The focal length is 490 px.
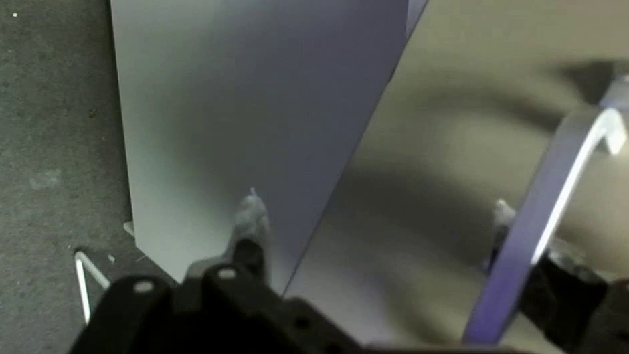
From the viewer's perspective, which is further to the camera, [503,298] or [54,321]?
[54,321]

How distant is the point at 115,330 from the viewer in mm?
93

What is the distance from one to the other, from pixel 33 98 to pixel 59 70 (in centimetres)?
8.1

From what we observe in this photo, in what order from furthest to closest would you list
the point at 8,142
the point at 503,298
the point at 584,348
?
the point at 8,142
the point at 503,298
the point at 584,348

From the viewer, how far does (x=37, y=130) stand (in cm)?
104.1

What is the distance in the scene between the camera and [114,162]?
117.9 cm

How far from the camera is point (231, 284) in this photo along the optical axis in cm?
11.2

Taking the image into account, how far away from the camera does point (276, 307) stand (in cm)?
9.8

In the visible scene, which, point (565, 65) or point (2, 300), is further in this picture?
point (2, 300)

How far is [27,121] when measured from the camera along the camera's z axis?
1.024 meters

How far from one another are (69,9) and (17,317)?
0.738 meters

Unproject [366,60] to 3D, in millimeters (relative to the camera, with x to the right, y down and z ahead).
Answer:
(52, -120, 514)

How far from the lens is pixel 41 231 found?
111.1 cm

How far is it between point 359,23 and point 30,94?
82.1cm

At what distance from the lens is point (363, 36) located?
1.671 feet

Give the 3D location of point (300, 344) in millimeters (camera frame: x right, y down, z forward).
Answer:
(-3, 30, 86)

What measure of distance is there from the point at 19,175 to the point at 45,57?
265 mm

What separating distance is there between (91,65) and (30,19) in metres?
0.148

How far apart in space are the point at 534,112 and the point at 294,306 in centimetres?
12.7

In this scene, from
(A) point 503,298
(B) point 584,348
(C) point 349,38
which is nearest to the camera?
(B) point 584,348

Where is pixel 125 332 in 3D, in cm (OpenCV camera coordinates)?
(-3.7, 3.0, 9.3)

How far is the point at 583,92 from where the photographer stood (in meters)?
0.174

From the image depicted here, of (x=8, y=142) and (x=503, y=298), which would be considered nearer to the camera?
(x=503, y=298)
